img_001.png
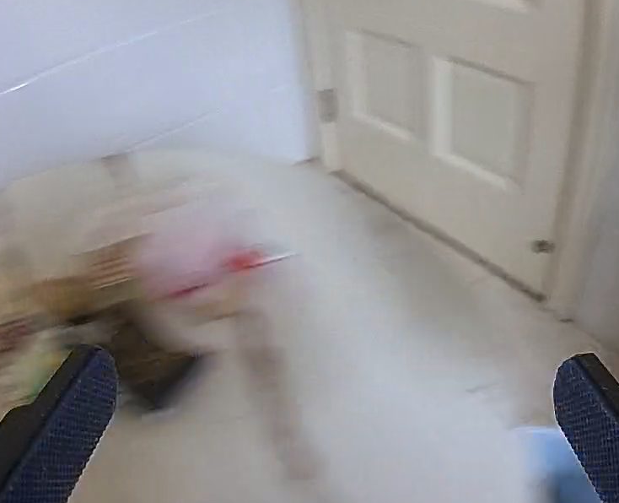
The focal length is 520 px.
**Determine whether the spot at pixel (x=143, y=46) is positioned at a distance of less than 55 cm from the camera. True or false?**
False.

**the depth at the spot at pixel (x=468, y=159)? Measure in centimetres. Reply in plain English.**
111.7 cm, roughly.

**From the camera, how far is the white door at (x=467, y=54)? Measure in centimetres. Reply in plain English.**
I'd estimate 96.4 cm.

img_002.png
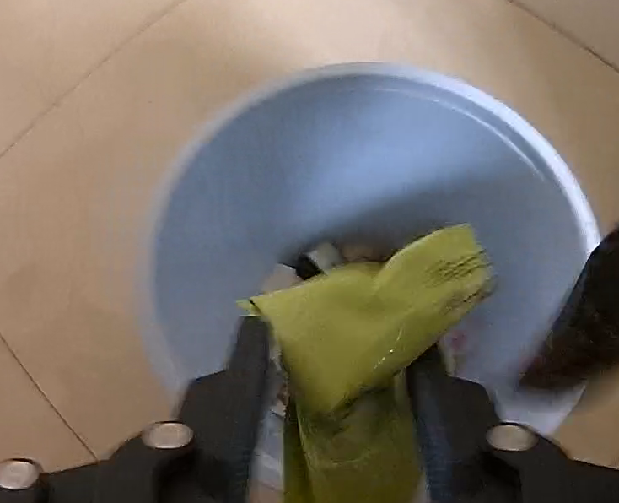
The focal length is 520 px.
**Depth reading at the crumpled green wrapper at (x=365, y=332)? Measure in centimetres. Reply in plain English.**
Maybe 10.5 cm.

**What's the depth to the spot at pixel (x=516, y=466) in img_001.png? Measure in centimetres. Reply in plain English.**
Its depth is about 19.2 cm.

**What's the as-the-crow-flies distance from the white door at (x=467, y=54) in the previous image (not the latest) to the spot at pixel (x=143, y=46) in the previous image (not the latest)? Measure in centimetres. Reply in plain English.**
Straight line: 76.0 cm.

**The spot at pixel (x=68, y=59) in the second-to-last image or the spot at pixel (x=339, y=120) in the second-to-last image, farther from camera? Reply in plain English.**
Looks like the spot at pixel (x=339, y=120) in the second-to-last image.

